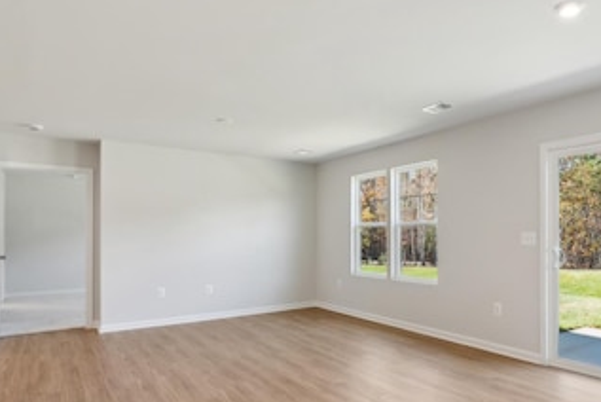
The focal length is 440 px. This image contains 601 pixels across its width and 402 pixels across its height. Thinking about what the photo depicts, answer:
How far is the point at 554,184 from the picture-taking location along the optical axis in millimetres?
3556

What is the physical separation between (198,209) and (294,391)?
3.76 metres

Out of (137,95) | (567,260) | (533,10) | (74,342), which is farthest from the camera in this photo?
(74,342)

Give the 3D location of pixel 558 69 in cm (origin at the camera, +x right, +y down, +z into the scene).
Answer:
(186, -95, 288)

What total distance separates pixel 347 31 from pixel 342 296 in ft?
15.4

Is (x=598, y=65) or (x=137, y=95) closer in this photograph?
(x=598, y=65)

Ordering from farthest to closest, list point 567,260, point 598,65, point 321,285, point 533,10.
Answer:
1. point 321,285
2. point 567,260
3. point 598,65
4. point 533,10

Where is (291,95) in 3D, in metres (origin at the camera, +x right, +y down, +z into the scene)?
(0.00, -0.88, 3.96)

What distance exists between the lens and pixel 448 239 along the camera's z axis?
15.4 ft

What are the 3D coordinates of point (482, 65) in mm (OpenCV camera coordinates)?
(1302, -949, 2948)

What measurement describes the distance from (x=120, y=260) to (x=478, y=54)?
5.06 metres

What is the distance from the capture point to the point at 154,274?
6.36 meters

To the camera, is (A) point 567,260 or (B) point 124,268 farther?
(B) point 124,268

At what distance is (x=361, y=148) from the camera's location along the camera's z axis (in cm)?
612

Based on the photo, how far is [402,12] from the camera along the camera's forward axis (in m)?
2.36

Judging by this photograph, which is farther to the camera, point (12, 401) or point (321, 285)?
point (321, 285)

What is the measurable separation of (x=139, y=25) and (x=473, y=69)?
2.10 m

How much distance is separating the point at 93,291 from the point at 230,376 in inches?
125

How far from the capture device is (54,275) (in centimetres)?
1007

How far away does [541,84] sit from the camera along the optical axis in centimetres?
320

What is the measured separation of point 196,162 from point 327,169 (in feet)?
6.18

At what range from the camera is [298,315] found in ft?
21.6

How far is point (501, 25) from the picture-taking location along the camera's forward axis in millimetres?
2370
